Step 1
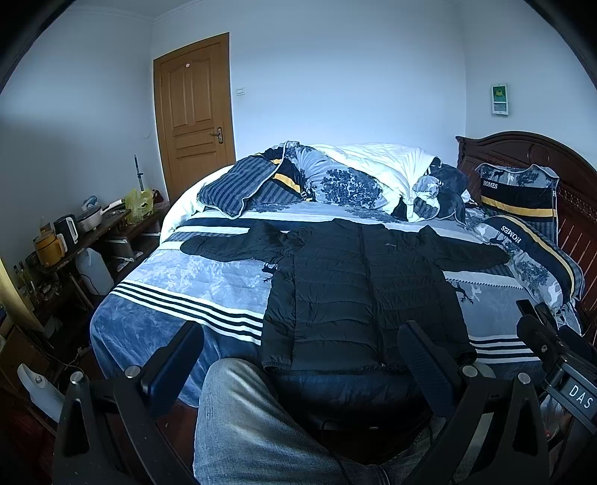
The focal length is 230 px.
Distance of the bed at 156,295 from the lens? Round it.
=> 60 centimeters
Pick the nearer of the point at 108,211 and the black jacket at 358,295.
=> the black jacket at 358,295
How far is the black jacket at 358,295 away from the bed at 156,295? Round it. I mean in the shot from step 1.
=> 58 centimeters
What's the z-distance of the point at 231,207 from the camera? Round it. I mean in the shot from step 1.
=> 110 centimeters
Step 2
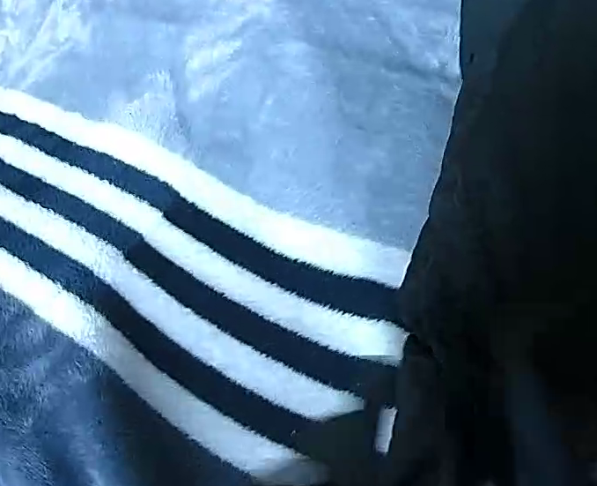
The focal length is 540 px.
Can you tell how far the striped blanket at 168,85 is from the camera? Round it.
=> 26 centimeters
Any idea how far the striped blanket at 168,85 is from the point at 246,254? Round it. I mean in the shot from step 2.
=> 11 centimeters
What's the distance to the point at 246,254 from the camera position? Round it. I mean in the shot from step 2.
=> 20 centimeters
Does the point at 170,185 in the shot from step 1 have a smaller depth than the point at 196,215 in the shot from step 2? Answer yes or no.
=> no
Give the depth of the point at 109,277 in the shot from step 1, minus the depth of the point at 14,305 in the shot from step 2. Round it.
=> 95 centimeters
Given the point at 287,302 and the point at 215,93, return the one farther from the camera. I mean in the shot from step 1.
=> the point at 215,93
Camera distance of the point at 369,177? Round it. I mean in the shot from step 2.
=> 21 centimeters
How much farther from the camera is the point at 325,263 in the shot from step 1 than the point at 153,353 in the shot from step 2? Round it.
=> 48 centimeters
